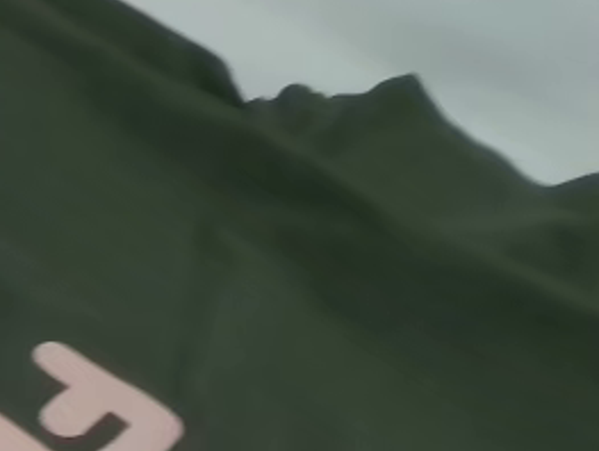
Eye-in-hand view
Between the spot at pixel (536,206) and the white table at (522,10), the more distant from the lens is the white table at (522,10).
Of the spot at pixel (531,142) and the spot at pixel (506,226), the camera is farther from the spot at pixel (531,142).
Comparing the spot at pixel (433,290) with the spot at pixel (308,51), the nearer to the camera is the spot at pixel (433,290).
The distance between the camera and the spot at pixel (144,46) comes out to 52.2 centimeters.
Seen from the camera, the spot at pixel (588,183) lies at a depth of 54.2 centimeters.
